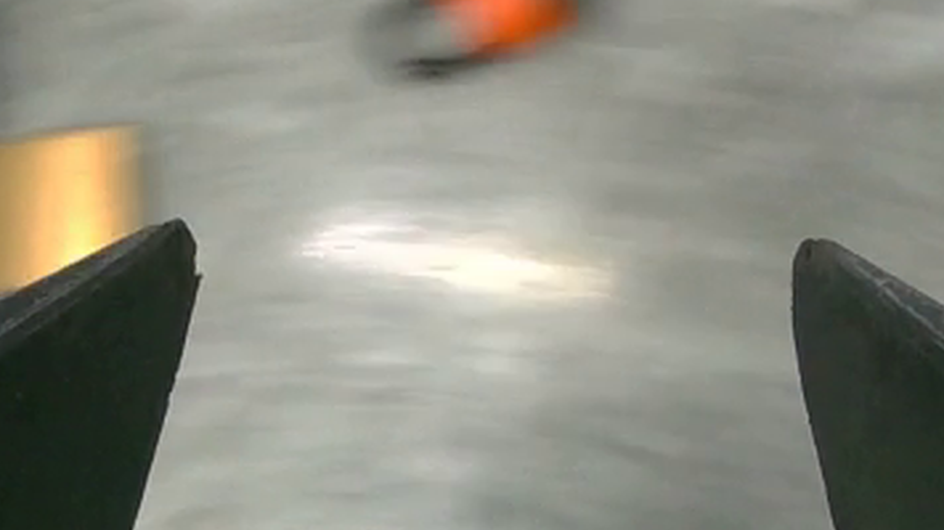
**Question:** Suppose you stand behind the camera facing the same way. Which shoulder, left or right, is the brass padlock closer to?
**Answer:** left

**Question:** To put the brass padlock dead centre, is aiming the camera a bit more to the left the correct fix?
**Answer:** yes

